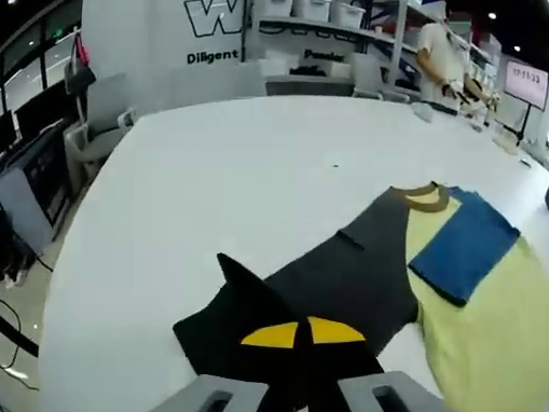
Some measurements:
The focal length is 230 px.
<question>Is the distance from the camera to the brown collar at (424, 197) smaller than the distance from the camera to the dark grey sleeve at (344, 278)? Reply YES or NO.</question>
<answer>NO.</answer>
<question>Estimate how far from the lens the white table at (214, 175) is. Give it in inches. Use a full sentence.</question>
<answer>Seen from the camera, the white table at (214, 175) lies at a depth of 14.6 inches.</answer>
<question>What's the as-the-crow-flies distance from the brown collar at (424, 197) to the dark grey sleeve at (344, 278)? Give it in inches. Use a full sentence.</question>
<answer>The real-world distance between the brown collar at (424, 197) and the dark grey sleeve at (344, 278) is approximately 9.0 inches.</answer>
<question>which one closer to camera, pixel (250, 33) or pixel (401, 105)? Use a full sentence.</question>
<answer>Comparing pixel (250, 33) with pixel (401, 105), the nearer to the camera is pixel (401, 105).</answer>
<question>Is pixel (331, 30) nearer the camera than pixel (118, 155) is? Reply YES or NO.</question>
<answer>NO.</answer>
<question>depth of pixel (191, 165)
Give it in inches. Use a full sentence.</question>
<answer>In camera coordinates, pixel (191, 165) has a depth of 15.7 inches.</answer>
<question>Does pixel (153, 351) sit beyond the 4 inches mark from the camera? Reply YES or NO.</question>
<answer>YES.</answer>
